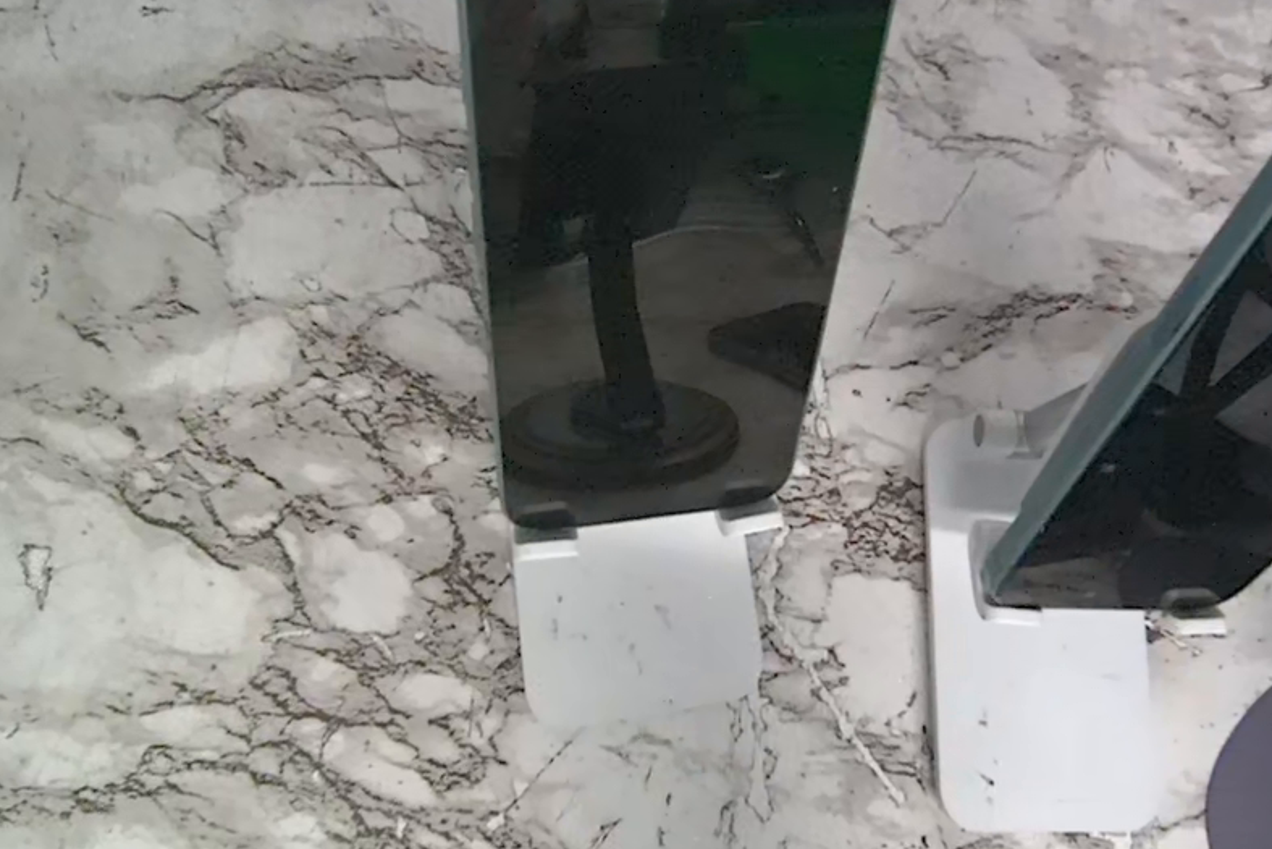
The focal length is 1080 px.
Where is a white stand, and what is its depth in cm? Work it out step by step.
Pixel: (632, 618)
Endpoints: (521, 637), (757, 607)
Size in pixels = √((757 - 521)² + (637 - 607)²) = 238 px
True size ≈ 6.5 cm
Depth = focal length × true size / size in pixels = 1080 × 6.5 / 238 = 29.5 cm
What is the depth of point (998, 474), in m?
0.32
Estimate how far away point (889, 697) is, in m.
0.31
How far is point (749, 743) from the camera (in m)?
0.30
